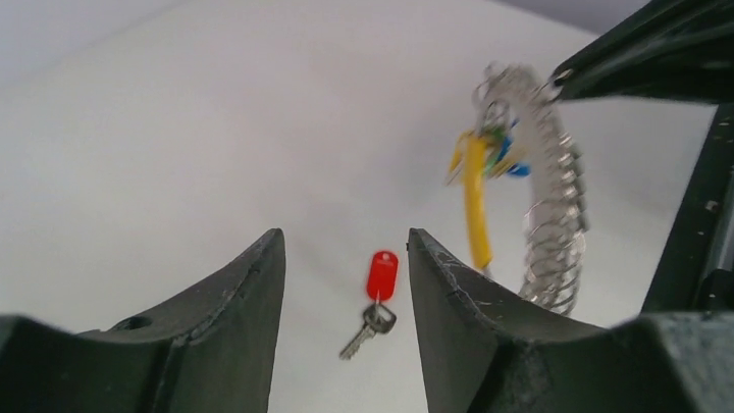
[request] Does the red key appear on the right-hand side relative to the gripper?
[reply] Yes
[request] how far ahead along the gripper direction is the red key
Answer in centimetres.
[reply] About 10.1 cm
